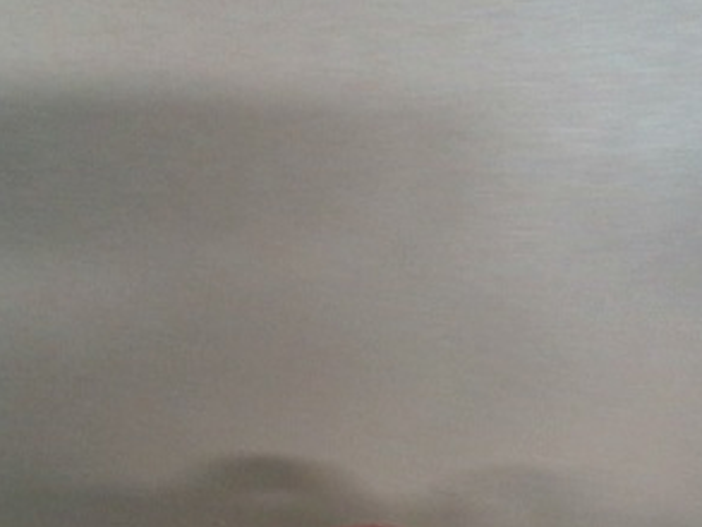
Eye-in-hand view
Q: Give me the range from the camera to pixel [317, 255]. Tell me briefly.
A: Measured from the camera, pixel [317, 255] is 189 millimeters away.
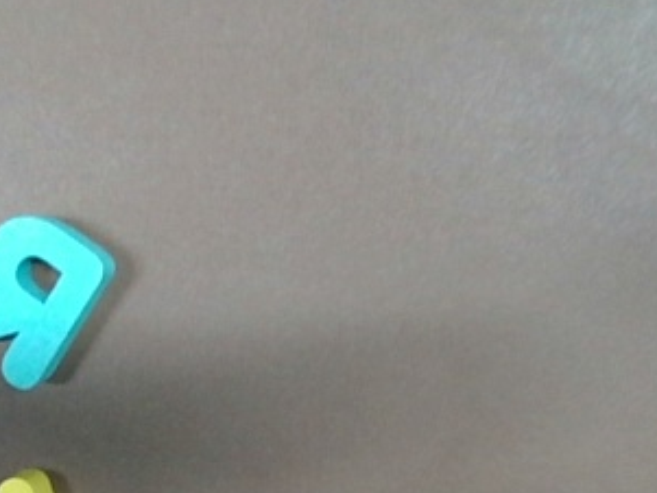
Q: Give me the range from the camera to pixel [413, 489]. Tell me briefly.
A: Measured from the camera, pixel [413, 489] is 173 millimeters away.
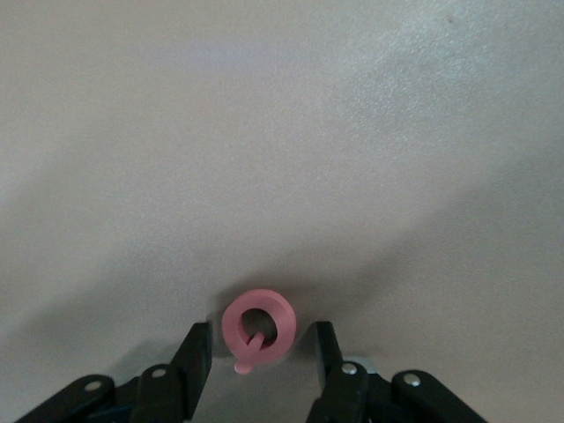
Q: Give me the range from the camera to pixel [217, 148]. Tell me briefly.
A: Measured from the camera, pixel [217, 148] is 152 millimeters away.
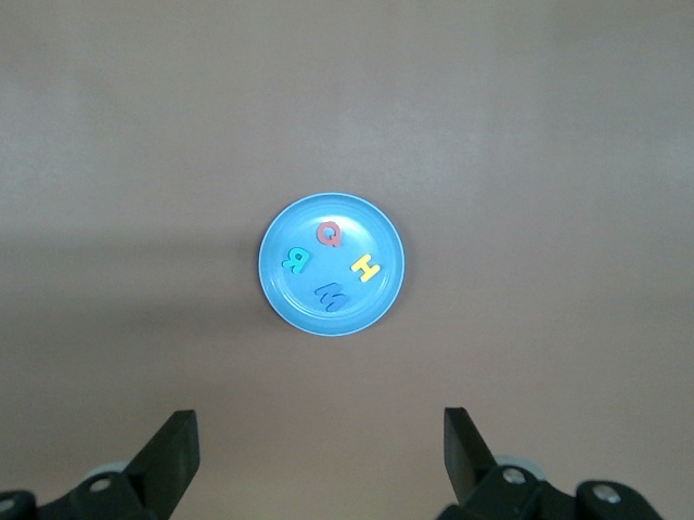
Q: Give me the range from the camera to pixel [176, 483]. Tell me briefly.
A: Measured from the camera, pixel [176, 483] is 129 millimeters away.
